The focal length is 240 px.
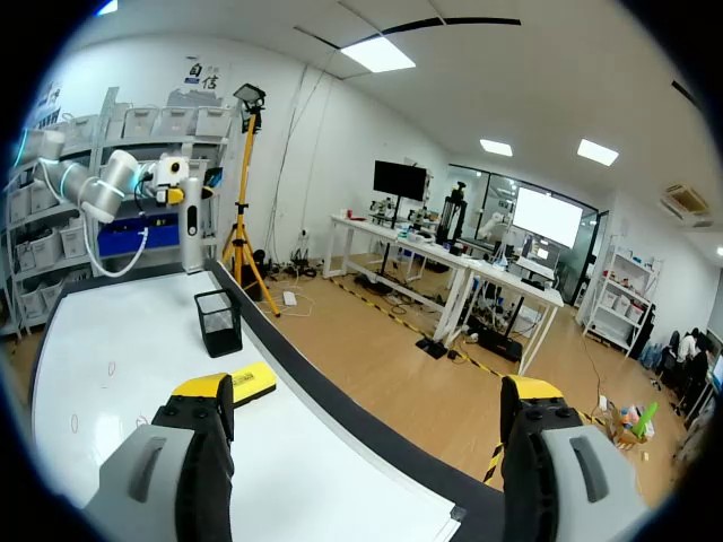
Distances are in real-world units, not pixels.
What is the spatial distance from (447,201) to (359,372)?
11.149ft

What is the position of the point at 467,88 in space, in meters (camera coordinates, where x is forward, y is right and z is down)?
(2.085, 1.244, -2.343)

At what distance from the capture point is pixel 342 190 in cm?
327.4

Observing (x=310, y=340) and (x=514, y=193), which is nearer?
(x=310, y=340)

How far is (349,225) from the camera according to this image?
2451 mm

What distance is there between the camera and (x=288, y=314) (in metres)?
1.952

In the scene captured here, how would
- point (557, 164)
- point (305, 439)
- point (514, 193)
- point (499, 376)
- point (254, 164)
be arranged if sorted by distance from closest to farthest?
point (305, 439)
point (499, 376)
point (254, 164)
point (557, 164)
point (514, 193)

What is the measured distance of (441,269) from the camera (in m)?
4.242

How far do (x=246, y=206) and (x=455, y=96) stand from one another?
2.958 m

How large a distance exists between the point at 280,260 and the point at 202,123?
77.24 inches

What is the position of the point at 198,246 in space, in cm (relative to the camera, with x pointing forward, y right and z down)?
(37.8, -33.0, -5.8)

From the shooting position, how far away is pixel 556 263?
5.151 feet

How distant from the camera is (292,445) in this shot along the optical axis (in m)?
0.246

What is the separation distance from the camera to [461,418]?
3.909 ft

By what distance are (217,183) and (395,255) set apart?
3.259m

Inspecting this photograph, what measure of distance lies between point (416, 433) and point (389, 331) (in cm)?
102.1

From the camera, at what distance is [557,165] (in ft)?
10.066

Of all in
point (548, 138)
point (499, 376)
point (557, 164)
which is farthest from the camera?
point (557, 164)

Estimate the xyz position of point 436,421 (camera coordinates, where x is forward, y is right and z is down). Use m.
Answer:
(1.166, 0.405, 0.851)

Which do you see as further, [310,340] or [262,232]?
[262,232]

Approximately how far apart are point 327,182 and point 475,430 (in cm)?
315.4

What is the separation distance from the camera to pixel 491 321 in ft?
8.121

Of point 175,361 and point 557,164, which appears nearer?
point 175,361
